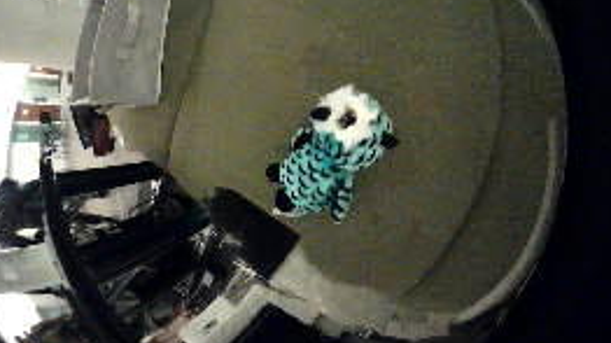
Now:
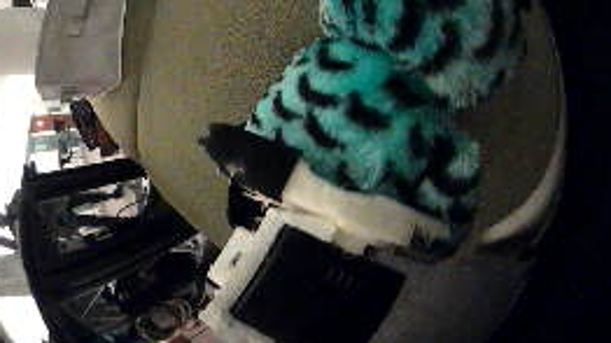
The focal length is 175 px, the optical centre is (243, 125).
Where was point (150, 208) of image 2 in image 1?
[156, 208]
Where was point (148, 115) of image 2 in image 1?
[188, 135]
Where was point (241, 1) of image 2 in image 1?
[274, 83]
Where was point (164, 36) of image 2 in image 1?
[211, 83]
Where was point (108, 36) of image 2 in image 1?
[151, 63]
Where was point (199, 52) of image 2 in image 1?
[242, 106]
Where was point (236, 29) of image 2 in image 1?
[269, 100]
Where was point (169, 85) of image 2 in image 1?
[214, 119]
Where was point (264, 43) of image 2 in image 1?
[285, 113]
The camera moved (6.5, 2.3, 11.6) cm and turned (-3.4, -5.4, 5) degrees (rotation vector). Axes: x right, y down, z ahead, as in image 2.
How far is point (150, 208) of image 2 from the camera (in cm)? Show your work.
In image 1: (156, 208)
Lens distortion: too large to triangulate
Estimated depth ≈ 50.8 cm
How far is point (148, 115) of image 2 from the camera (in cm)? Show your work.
In image 1: (188, 135)
Lens distortion: too large to triangulate
Estimated depth ≈ 24.4 cm
